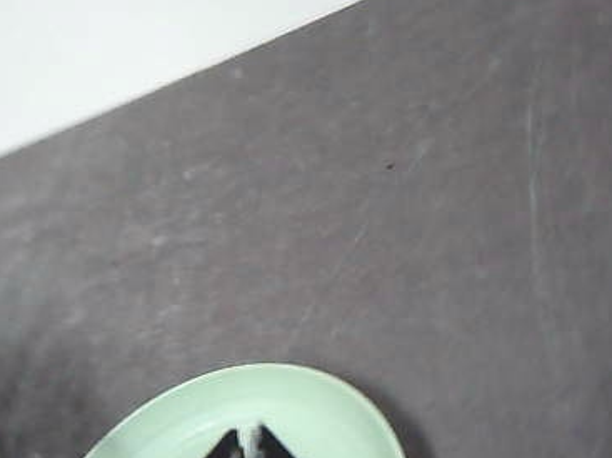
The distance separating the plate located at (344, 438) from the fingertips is 243 mm.
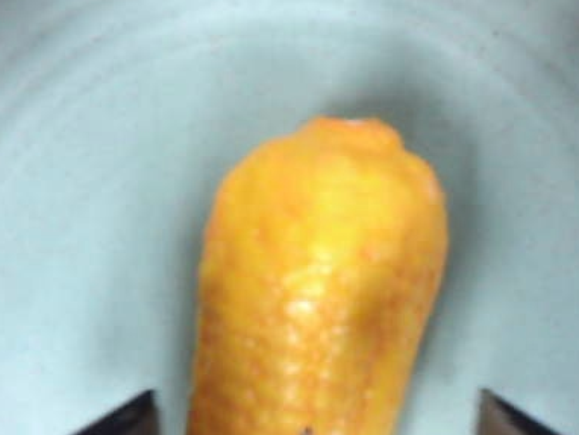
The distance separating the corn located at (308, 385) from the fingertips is 24 mm.
